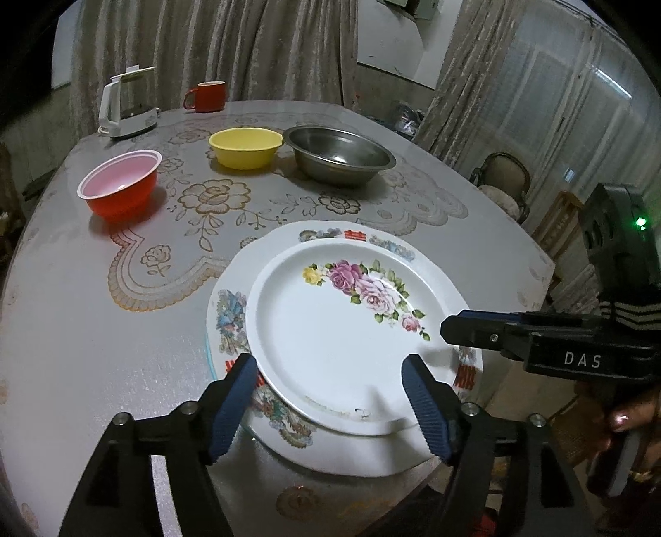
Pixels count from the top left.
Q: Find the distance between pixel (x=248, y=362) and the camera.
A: That's 0.105 m.
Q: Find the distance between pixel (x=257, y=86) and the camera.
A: That's 1.326 m.
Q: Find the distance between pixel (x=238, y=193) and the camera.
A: That's 0.290 m.
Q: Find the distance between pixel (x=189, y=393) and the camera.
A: That's 0.142 m.
